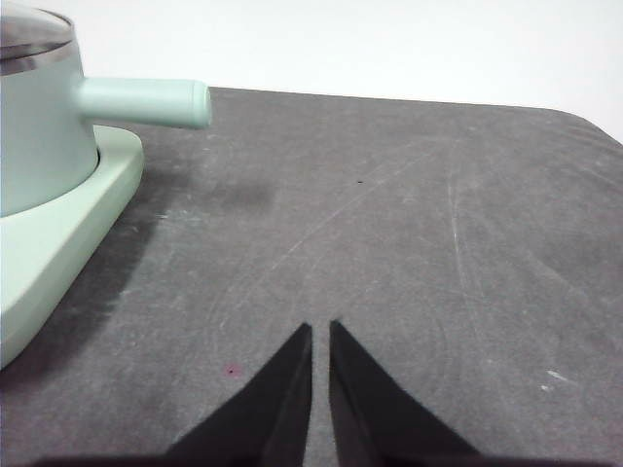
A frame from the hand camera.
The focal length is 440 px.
Question: The bare worktop at pixel x=408, y=224 and the surface at x=442, y=168: which one is nearer to the camera?
Answer: The bare worktop at pixel x=408, y=224

Question: Could you work out the distance between the pot at pixel x=40, y=126 and the surface at x=353, y=283?
Answer: 0.225 m

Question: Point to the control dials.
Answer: No control dials in view, so I can't say.

